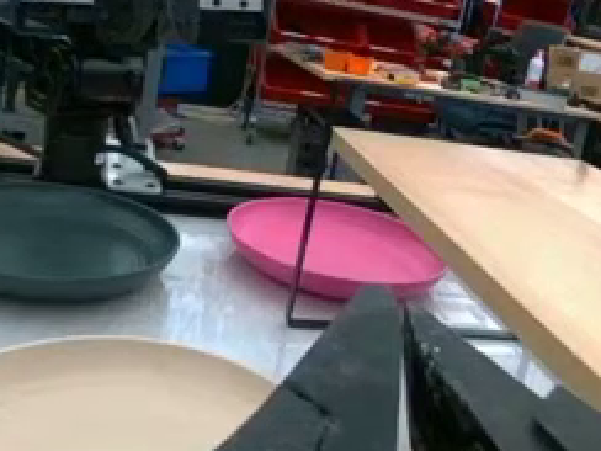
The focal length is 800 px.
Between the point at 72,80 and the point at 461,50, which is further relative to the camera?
the point at 461,50

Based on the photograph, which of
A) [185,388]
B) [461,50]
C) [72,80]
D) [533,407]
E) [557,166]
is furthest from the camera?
[461,50]

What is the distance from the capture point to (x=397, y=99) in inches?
125.95

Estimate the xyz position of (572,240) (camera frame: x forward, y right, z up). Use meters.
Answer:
(0.373, 0.128, -0.007)

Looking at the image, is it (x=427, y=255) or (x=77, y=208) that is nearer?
(x=77, y=208)

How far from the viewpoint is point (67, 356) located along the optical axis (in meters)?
0.42

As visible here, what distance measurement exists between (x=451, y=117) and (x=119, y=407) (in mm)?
2943

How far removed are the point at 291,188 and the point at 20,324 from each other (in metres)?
0.39

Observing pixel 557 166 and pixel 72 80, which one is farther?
pixel 72 80

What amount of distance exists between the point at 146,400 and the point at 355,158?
7.13 inches

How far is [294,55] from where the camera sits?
330.3 centimetres

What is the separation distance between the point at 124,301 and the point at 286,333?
114 millimetres

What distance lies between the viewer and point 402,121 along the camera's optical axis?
3.23 m

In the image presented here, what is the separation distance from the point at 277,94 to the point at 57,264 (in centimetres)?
324.0

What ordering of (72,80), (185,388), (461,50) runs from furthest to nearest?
(461,50) → (72,80) → (185,388)

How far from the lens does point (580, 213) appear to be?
427mm

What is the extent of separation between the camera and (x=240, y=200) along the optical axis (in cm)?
77.5

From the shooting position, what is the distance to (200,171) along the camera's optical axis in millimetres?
840

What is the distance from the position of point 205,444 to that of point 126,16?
0.949ft

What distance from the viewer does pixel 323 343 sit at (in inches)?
3.44

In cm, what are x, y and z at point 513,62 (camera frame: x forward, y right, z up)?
(349.7, 95.0, 72.5)

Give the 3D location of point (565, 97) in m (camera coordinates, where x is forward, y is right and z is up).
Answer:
(3.457, 1.165, 0.565)

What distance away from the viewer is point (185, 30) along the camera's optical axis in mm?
553
